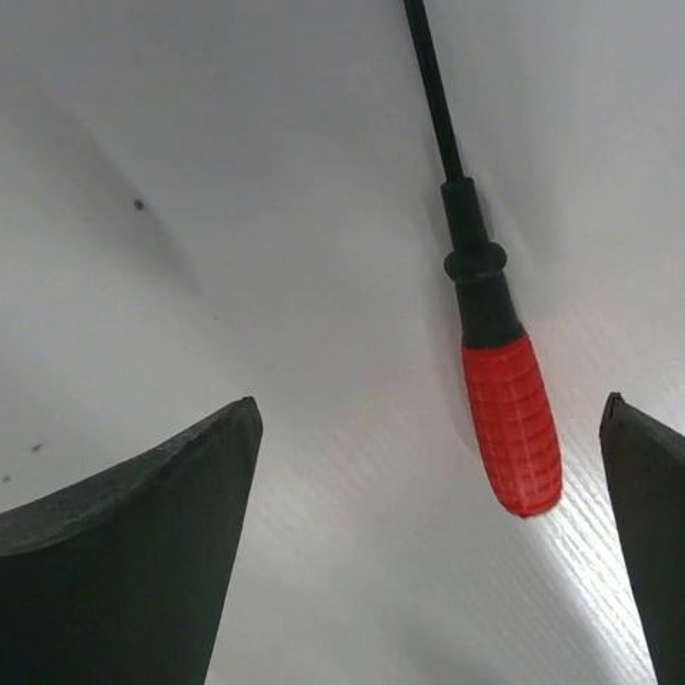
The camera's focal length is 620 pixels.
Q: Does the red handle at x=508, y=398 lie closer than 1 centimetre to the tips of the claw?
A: no
